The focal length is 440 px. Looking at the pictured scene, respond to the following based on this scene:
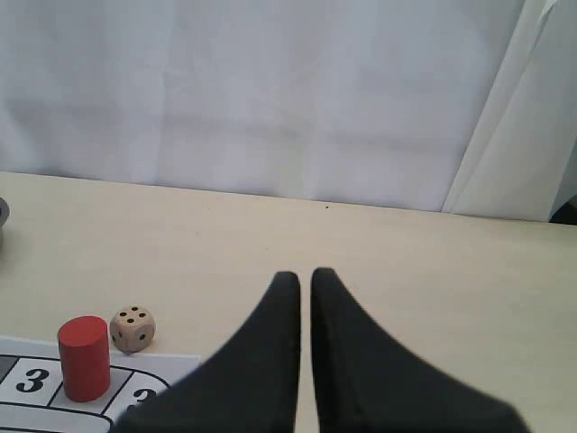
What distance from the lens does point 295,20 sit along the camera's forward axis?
61.3 cm

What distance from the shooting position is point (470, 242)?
66.4 cm

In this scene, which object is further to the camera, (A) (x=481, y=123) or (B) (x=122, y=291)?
(A) (x=481, y=123)

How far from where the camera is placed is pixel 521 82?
656 mm

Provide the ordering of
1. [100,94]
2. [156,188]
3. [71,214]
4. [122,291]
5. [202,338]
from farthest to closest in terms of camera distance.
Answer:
[156,188] → [100,94] → [71,214] → [122,291] → [202,338]

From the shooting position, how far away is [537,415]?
382 mm

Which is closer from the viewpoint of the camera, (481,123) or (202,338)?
(202,338)

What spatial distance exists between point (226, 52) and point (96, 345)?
439 mm

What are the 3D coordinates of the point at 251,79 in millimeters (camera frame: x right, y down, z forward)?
(-53, -173, 648)

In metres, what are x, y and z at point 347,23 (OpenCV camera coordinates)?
(0.083, -0.243, 0.617)

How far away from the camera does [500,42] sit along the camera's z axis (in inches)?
25.03

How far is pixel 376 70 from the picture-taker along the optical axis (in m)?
0.647

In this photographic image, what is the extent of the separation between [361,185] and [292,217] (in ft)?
0.455

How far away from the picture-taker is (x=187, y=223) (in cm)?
61.4

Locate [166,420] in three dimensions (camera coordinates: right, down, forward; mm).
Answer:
(-14, 26, 53)

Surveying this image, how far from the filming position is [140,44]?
0.624 meters

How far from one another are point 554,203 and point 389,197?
28.4 cm

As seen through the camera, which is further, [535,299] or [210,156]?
[210,156]

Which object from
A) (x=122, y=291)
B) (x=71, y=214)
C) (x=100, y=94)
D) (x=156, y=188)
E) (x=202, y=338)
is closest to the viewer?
(x=202, y=338)

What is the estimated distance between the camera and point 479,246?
2.150 feet

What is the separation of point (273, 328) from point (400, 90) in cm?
62.9

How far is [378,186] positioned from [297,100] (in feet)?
0.646

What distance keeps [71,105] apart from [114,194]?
14.3cm
